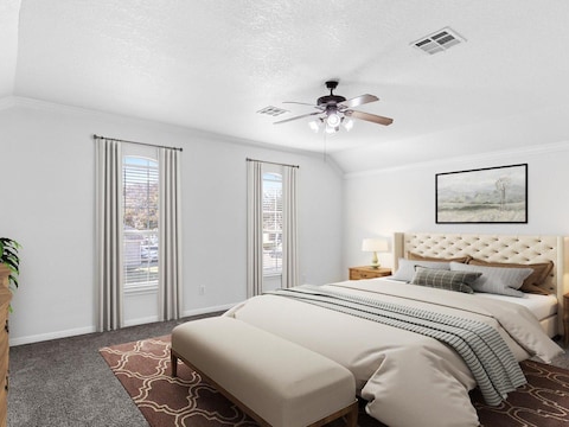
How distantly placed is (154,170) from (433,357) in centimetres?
404

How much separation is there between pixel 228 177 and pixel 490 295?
378 cm

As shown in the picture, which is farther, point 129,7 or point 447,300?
point 447,300

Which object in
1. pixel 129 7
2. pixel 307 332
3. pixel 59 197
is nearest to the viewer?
pixel 129 7

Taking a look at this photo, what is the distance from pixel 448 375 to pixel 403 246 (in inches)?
149

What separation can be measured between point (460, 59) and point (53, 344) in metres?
4.78

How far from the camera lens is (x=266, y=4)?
2.26m

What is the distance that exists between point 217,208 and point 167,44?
3.05 m

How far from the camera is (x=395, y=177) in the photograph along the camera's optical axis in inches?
250

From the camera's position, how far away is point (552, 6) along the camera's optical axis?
7.29ft

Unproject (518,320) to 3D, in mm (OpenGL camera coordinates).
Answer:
(2021, -925, -3245)

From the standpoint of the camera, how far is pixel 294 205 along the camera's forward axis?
21.1ft

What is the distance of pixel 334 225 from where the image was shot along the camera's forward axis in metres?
7.18

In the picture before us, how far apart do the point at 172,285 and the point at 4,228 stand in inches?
76.9

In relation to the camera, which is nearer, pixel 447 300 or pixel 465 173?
pixel 447 300

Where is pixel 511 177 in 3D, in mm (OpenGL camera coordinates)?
(2977, 474, -4932)

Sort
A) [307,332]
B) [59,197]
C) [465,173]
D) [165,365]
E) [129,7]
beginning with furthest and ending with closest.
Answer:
[465,173] → [59,197] → [165,365] → [307,332] → [129,7]

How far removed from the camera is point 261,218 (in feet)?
19.8

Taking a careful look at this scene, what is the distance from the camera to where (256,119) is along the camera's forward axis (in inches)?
184

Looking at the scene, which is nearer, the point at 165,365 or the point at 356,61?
the point at 356,61

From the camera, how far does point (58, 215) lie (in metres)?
4.35

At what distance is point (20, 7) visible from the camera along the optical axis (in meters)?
2.32

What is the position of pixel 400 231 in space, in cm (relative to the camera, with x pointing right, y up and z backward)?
(190, -30, -622)
